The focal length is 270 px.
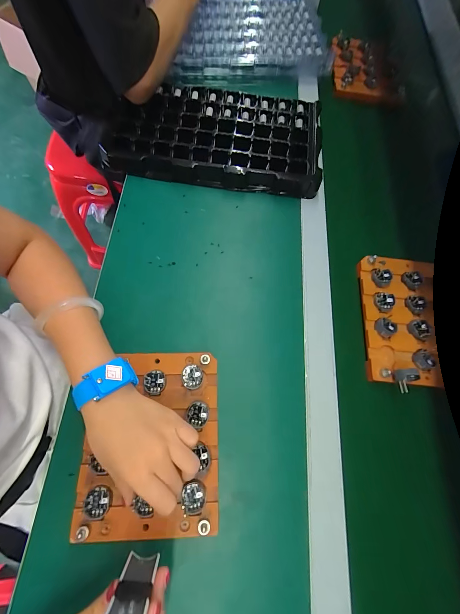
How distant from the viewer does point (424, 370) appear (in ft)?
1.18

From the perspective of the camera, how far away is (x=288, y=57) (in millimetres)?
534

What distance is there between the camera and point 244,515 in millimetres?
301

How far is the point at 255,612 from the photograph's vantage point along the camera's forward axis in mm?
268

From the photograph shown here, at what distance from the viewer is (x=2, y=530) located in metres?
0.30

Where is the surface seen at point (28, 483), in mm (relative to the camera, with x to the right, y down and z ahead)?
(-217, 191, 292)

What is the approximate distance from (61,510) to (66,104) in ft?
2.42

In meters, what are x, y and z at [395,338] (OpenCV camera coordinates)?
(0.229, 0.043, 0.375)

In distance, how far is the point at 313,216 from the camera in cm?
45.7

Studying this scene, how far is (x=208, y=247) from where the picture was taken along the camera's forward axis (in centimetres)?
41.8

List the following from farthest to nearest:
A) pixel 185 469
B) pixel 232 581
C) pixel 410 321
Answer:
1. pixel 410 321
2. pixel 232 581
3. pixel 185 469

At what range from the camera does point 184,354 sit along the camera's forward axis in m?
0.34

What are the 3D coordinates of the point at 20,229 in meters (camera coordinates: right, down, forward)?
(-0.210, -0.078, 0.272)

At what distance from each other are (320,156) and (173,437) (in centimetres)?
47.2

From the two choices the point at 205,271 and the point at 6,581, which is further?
the point at 6,581

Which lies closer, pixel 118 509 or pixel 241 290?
pixel 118 509

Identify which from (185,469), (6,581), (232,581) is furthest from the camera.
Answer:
(6,581)

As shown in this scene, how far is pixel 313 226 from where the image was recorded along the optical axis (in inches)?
17.93

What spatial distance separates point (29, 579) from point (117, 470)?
0.557ft

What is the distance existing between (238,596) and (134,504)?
0.457 ft

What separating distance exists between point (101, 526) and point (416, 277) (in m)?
0.51

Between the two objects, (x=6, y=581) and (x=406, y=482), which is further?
(x=6, y=581)

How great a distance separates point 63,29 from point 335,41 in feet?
1.79
